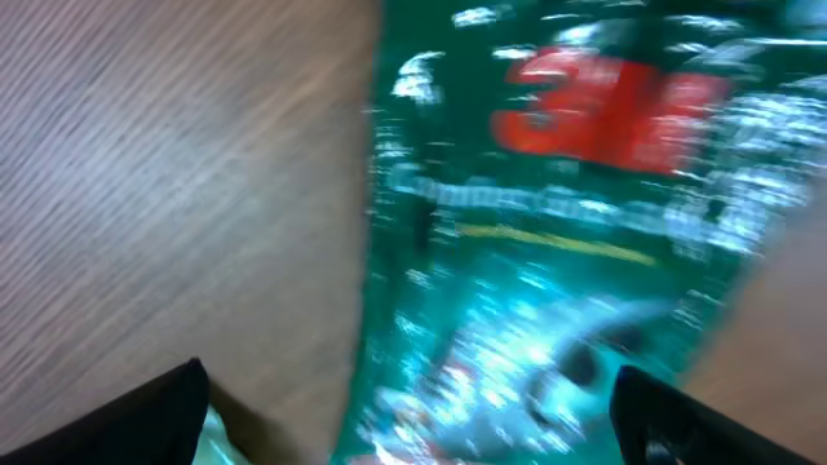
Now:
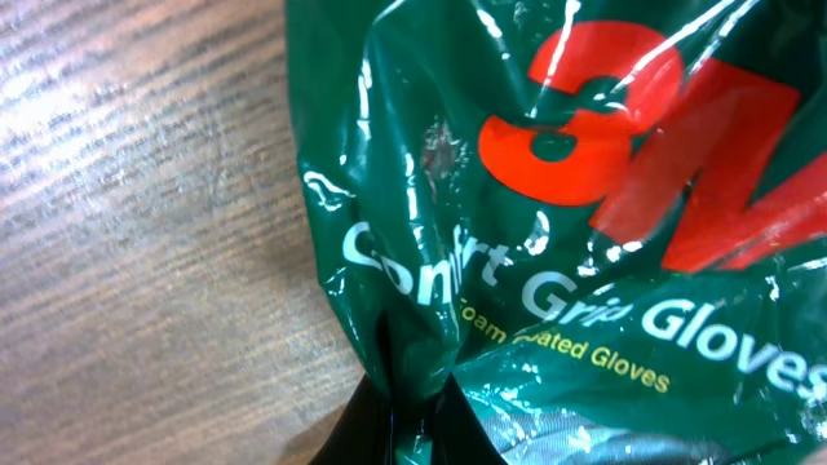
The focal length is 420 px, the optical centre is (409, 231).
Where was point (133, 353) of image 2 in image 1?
[278, 287]
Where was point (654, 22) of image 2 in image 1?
[515, 41]
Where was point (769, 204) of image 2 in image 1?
[627, 126]
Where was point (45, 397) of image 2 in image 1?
[237, 321]
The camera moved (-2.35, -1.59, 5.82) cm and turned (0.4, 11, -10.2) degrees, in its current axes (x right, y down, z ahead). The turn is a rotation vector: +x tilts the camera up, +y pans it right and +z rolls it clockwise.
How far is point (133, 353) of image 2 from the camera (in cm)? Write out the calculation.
Same point in image 1: (278, 287)
Lens distortion: small
Corrected for the turn = (278, 287) rotated by (-0.4, -11, 10.2) degrees = (174, 261)
Shift in y = 261 − 353 = -92 px
Pixels from centre = 261 − 231 = 30 px
Depth = (focal length × move down − pixels from centre × move ahead) / shift = (420 × (-1.59) − 30 × 5.82) / (-92) = (-667.8 − 174.6) / (-92) = -842.4 / (-92) = 9.2 cm
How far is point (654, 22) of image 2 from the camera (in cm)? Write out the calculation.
Same point in image 1: (515, 41)
Lens distortion: small
Corrected for the turn = (515, 41) rotated by (-0.4, -11, 10.2) degrees = (463, 65)
Shift in x = 463 − 654 = -191 px
Pixels from centre = 463 − 409 = 54 px
Depth = (focal length × move right − pixels from centre × move ahead) / shift = (420 × (-2.35) − 54 × 5.82) / (-191) = (-987 − 314.28) / (-191) = -1301.28 / (-191) = 6.8 cm
